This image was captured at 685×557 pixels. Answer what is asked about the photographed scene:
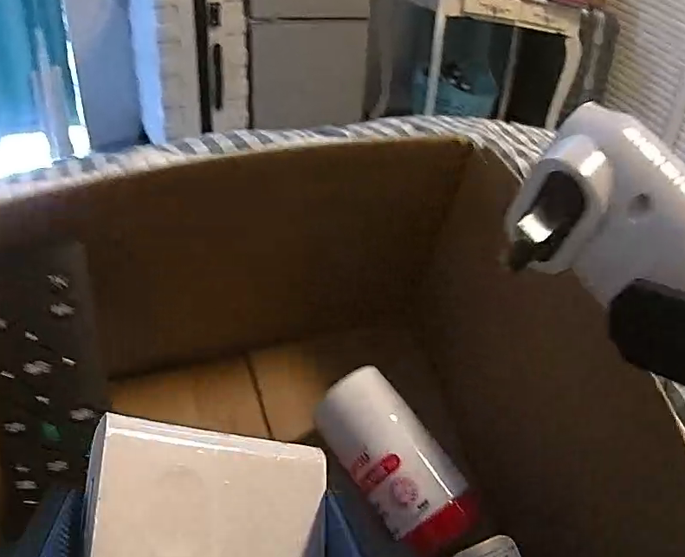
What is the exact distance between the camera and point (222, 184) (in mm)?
176

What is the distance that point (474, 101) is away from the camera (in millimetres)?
1909

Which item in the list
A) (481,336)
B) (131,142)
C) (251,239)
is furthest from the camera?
(131,142)

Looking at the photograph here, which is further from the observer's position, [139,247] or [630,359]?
[139,247]

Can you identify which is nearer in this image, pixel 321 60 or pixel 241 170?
pixel 241 170

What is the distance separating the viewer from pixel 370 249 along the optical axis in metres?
0.23

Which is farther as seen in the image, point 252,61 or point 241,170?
point 252,61

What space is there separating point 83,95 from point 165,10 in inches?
25.45

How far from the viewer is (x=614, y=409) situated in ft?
0.52

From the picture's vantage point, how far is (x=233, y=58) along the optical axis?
4.870 feet

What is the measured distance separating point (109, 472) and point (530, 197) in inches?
4.19

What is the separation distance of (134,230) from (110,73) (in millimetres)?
1874

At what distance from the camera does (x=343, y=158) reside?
19.1 cm

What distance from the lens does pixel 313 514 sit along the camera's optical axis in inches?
4.22

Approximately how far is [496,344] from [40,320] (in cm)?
17.4

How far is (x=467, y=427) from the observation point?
0.24 m

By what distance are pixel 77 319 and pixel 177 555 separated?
92 mm

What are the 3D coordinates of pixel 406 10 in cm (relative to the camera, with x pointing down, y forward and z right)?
(-100.4, 183.5, 29.7)

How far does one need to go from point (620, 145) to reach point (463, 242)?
0.405ft

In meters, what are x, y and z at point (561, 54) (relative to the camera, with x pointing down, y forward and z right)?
(-0.946, 1.977, 0.969)

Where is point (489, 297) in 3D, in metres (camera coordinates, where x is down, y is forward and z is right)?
(0.006, 0.219, 0.062)

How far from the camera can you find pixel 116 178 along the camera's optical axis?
0.514ft

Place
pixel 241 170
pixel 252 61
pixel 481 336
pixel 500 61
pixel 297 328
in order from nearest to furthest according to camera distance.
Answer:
pixel 241 170
pixel 481 336
pixel 297 328
pixel 252 61
pixel 500 61
